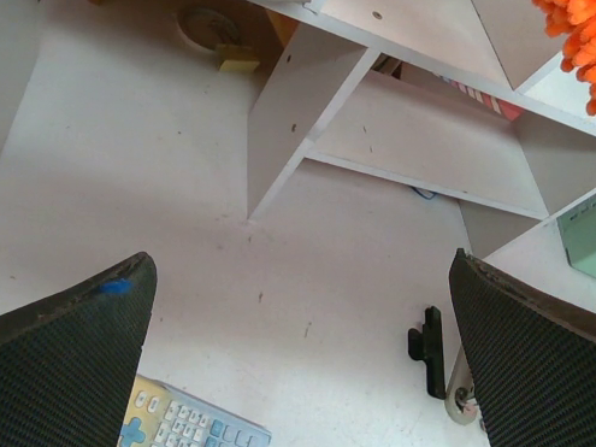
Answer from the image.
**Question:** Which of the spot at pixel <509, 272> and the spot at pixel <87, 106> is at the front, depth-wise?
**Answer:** The spot at pixel <87, 106>

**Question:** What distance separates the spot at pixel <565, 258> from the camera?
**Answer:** About 71.9 cm

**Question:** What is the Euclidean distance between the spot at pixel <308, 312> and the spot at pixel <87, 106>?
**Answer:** About 31.0 cm

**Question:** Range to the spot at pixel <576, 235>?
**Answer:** About 72.3 cm

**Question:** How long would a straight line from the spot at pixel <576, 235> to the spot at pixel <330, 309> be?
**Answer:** About 46.8 cm

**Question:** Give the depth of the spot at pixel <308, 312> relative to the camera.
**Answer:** About 47.7 cm

